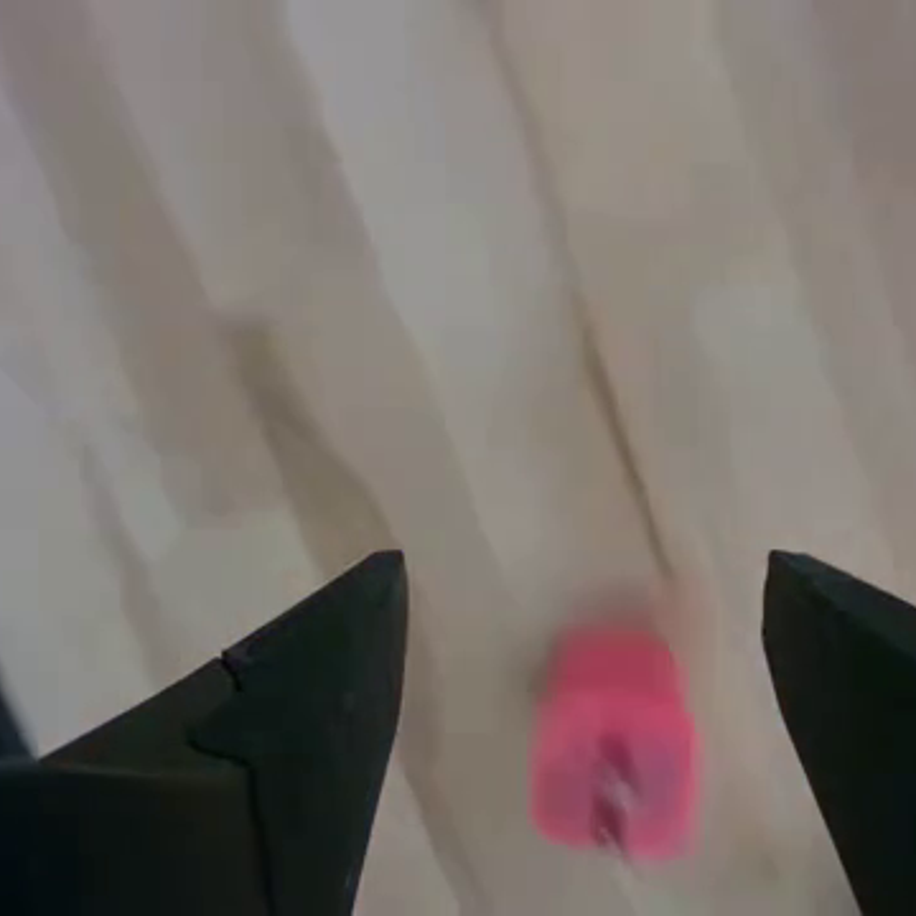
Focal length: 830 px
Query: width of the small red knob? Answer in a sentence.
Result: To grasp the small red knob, the gripper must open about 3.6 centimeters.
Query: From the camera, how far is the small red knob? Answer in a sentence.
Result: The camera depth at the small red knob is 17.8 centimeters.
Query: Looking at this picture, how long is the small red knob? Answer in a sentence.
Result: From one end to the other, the small red knob is roughly 5.3 centimeters.
